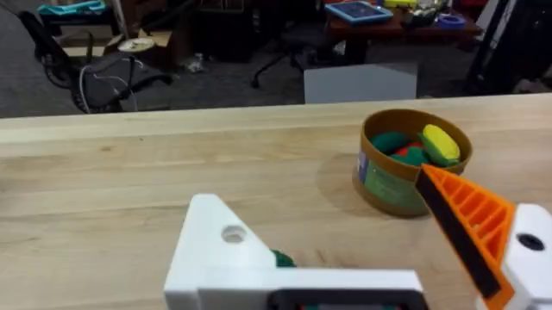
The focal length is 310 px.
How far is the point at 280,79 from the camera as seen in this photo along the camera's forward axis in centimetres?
305.5

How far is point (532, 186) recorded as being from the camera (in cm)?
48.2

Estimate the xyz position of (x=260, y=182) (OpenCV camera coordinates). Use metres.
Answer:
(-0.020, 0.039, 0.490)

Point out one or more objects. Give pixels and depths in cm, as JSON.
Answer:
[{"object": "bucket", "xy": [389, 176], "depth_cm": 40.2}]

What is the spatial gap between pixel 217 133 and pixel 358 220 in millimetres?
307

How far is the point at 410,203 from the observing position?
1.350 feet

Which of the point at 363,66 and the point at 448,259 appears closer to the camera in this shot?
the point at 448,259

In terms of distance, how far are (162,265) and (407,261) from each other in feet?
0.97

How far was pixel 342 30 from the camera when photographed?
5.140 ft

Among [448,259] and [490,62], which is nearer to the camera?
[448,259]

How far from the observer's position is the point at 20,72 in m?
3.05

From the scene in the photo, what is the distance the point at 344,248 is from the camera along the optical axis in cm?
39.7

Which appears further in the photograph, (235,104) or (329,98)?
(235,104)

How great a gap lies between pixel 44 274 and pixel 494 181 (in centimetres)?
63.5

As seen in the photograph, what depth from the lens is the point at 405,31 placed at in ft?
4.99

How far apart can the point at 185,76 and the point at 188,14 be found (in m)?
0.62

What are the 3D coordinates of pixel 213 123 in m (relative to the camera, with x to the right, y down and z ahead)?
(-0.119, -0.068, 0.619)

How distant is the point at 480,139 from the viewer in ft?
1.89
